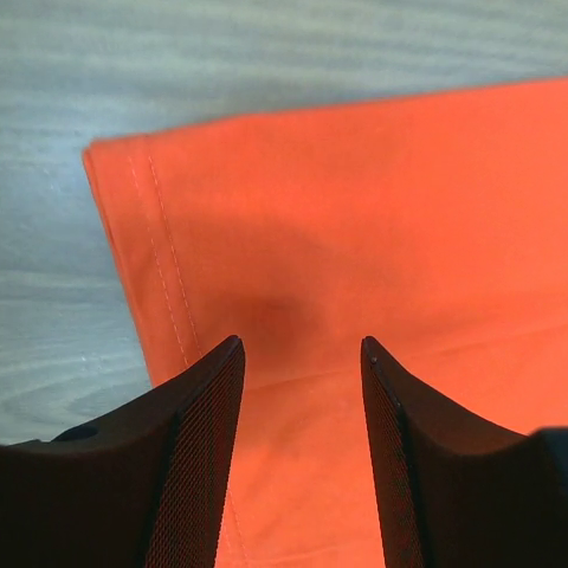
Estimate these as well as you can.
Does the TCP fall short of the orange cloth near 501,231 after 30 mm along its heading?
yes

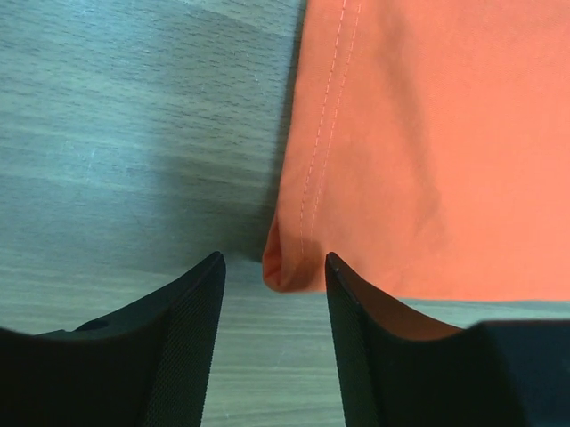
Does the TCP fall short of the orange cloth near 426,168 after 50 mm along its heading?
no

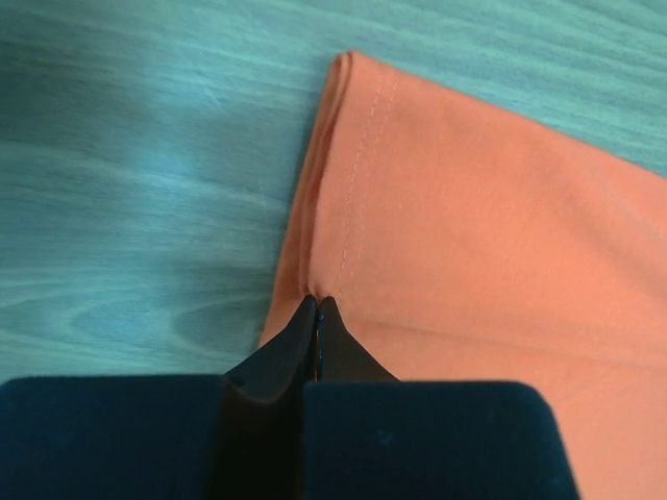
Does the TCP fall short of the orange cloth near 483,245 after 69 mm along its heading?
no

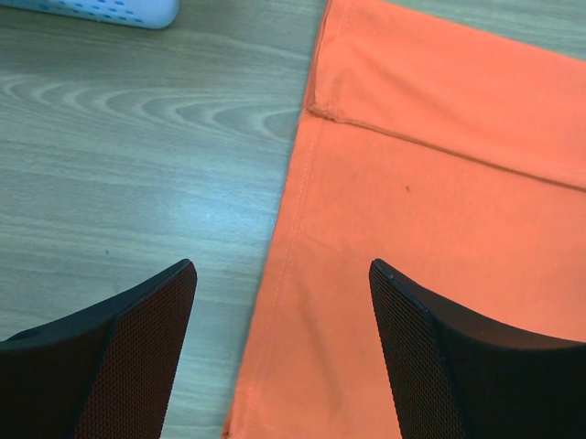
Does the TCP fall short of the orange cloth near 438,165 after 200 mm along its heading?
no

